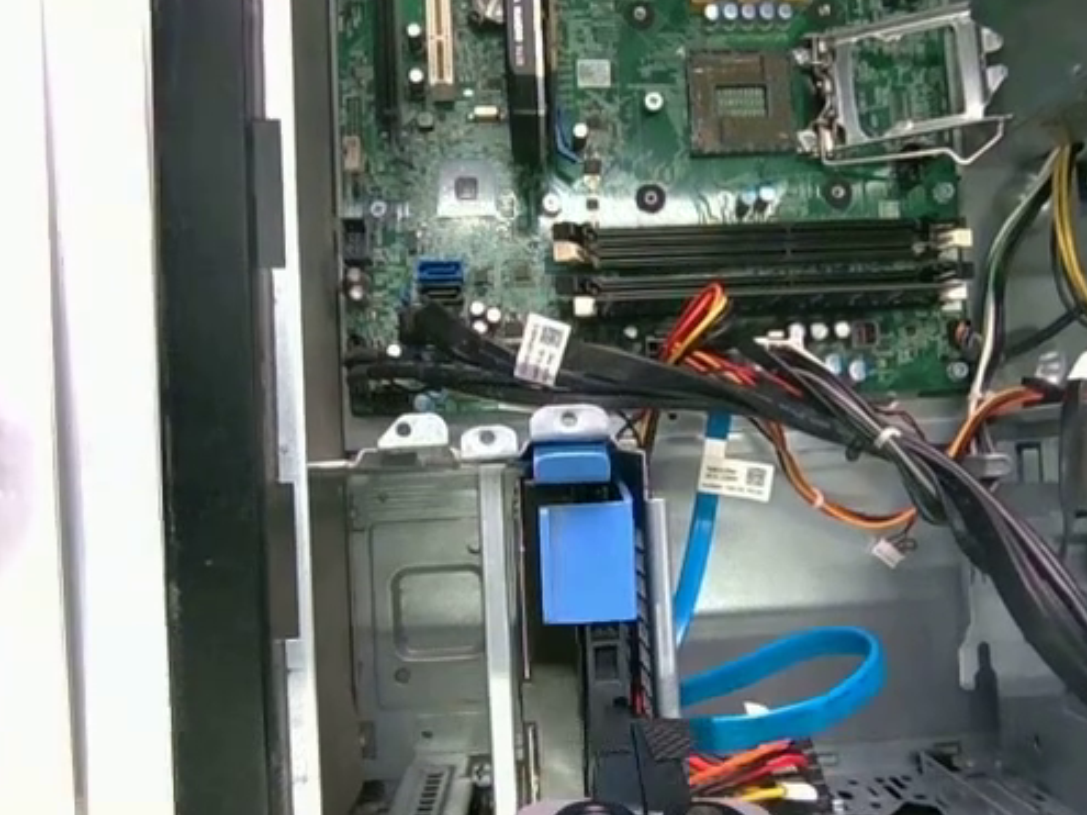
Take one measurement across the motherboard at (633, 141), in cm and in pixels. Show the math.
True size ~ 23.4 cm
Edges: (341, 141), (947, 141)
Size in pixels = 947 - 341 = 606 px
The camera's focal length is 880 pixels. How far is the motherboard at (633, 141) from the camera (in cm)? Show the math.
Distance from the camera = focal length * true size / size in pixels = 880 * 23.4 / 606 = 34.0 cm
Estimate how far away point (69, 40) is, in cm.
34.7
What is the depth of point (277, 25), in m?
0.184
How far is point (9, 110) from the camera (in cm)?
34.5
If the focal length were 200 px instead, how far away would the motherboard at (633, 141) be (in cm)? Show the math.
Distance from the camera = focal length * true size / size in pixels = 200 * 23.4 / 606 = 7.7 cm
